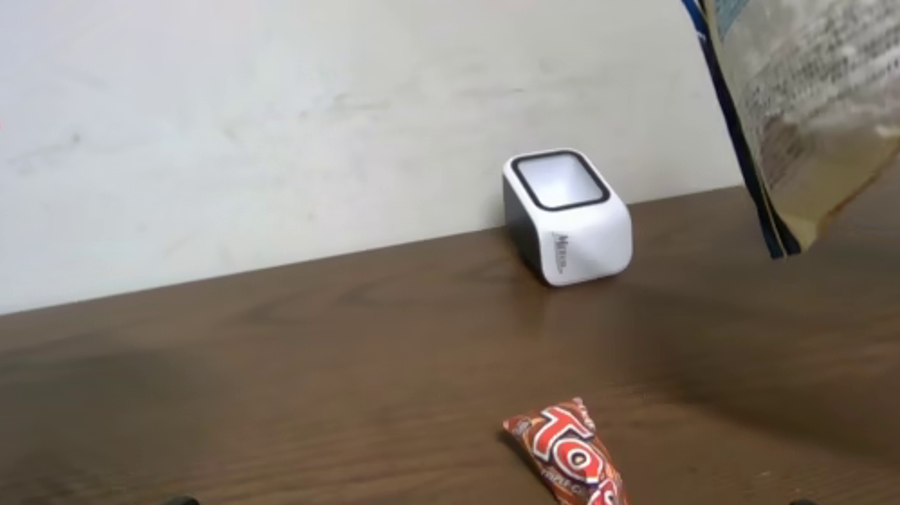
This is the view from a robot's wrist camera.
> Would the white barcode scanner go between two walls 7 inches apart?
Yes.
